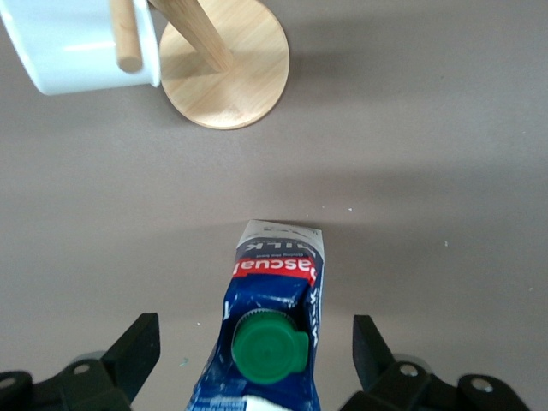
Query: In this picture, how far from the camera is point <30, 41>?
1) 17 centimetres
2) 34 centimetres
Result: 1) 17 centimetres
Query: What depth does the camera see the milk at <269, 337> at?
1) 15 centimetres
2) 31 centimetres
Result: 1) 15 centimetres
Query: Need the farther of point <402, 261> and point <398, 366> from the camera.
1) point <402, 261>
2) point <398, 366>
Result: 1) point <402, 261>
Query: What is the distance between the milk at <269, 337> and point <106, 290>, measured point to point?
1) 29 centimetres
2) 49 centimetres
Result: 1) 29 centimetres
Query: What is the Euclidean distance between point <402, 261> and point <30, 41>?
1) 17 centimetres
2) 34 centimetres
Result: 2) 34 centimetres
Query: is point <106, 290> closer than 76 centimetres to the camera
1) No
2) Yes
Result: 2) Yes
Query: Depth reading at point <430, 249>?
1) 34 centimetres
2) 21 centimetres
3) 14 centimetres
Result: 1) 34 centimetres
